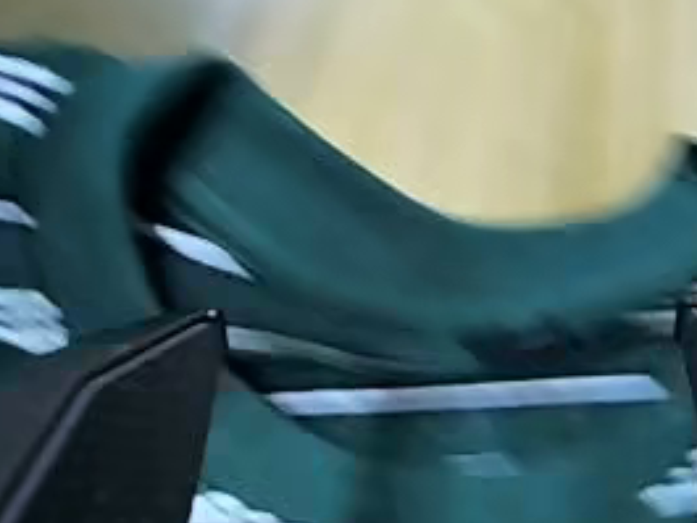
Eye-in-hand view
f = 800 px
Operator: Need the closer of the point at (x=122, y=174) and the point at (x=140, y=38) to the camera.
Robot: the point at (x=122, y=174)
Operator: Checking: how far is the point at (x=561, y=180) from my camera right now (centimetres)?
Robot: 18.4 centimeters
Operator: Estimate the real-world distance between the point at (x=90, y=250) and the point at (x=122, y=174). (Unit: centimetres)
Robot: 1.9 centimeters
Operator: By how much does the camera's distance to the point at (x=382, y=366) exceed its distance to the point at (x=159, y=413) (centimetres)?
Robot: 7.0 centimeters
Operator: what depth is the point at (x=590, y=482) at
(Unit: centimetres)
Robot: 14.9 centimeters
